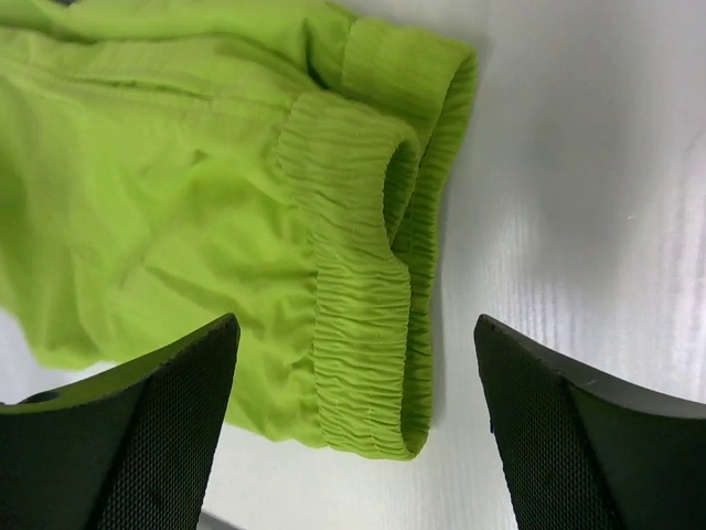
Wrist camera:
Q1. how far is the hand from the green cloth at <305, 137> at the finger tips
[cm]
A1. The green cloth at <305, 137> sits 6.8cm from the gripper's fingertips.

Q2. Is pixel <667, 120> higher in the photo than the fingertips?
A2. Yes.

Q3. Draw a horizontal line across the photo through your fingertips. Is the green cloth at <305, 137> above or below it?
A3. In the photo, the green cloth at <305, 137> is above the fingertips.

